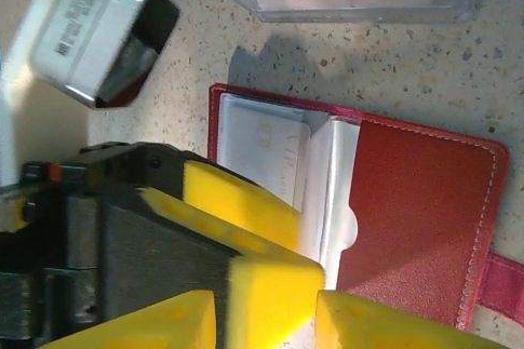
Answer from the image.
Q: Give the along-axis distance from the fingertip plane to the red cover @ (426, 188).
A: 6.7 centimeters
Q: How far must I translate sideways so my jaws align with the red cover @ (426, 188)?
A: right 6.0 centimeters
